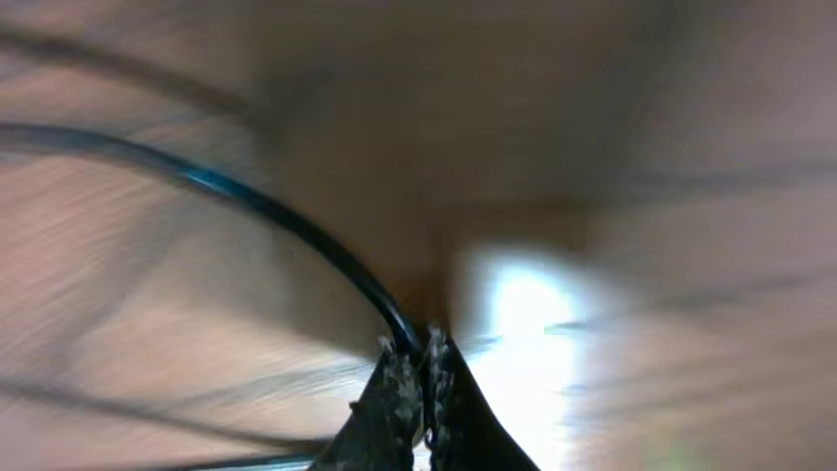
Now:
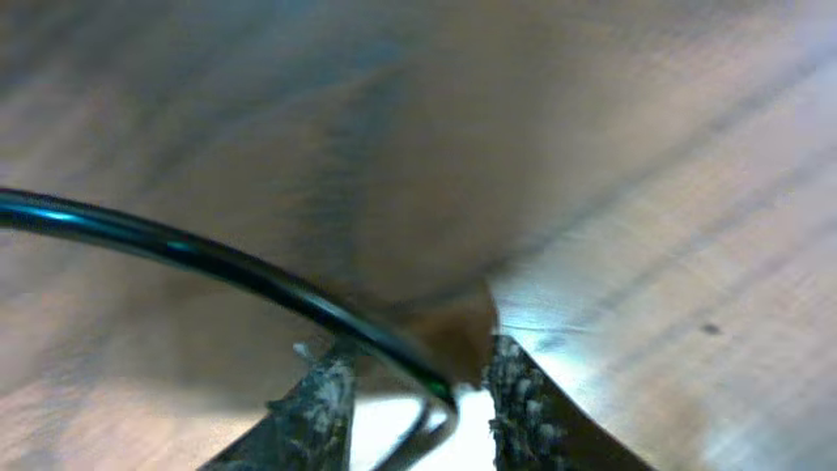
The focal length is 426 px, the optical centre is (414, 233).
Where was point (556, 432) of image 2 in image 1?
on the gripper
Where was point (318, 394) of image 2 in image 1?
on the gripper
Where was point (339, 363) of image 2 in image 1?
on the gripper
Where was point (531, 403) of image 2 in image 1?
on the gripper
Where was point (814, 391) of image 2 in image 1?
out of view
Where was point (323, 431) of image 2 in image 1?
on the gripper
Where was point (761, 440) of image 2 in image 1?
out of view
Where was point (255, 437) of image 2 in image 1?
on the gripper
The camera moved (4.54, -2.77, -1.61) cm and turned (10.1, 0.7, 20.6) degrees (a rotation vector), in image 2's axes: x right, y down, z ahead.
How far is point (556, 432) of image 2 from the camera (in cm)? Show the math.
Same point in image 1: it moves with the camera, so can't triangulate
Depth ~ 5.9 cm
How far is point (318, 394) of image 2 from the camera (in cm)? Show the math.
Same point in image 1: it moves with the camera, so can't triangulate
Depth ~ 7.1 cm
